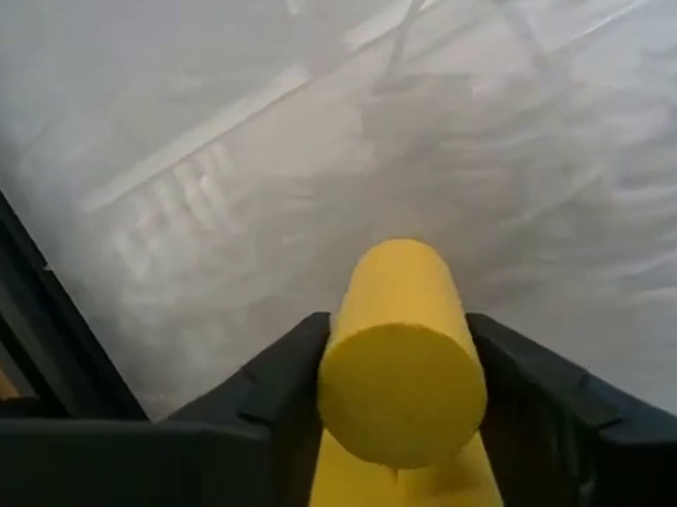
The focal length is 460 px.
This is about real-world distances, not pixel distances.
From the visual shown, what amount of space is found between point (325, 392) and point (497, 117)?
0.288ft

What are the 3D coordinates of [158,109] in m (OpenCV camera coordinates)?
(-0.053, -0.043, 0.135)

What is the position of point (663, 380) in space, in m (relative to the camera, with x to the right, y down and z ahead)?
(0.098, 0.039, 0.136)

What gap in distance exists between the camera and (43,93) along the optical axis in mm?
139

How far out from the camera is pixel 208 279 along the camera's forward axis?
147mm

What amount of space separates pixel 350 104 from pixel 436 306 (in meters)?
0.067

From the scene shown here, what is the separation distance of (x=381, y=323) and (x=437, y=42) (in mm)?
83

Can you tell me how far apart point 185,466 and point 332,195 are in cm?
10.5

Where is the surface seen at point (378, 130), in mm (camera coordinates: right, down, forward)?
(11, -35, 129)

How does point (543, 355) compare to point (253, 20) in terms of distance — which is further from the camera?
point (253, 20)

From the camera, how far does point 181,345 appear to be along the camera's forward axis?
0.506 ft

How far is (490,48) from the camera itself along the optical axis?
12.0cm

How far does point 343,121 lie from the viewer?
0.129 metres

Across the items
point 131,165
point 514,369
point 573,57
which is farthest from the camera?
point 131,165

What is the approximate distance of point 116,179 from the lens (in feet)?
0.468

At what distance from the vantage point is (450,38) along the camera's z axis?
0.120 meters

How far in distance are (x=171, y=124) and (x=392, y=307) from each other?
92 millimetres

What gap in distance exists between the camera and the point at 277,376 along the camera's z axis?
7.3 cm

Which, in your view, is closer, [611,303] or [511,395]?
[511,395]

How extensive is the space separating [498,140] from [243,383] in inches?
3.75

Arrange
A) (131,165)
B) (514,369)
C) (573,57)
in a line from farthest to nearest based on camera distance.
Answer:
(131,165)
(573,57)
(514,369)

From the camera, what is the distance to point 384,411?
80mm

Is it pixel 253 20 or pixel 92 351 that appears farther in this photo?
pixel 92 351
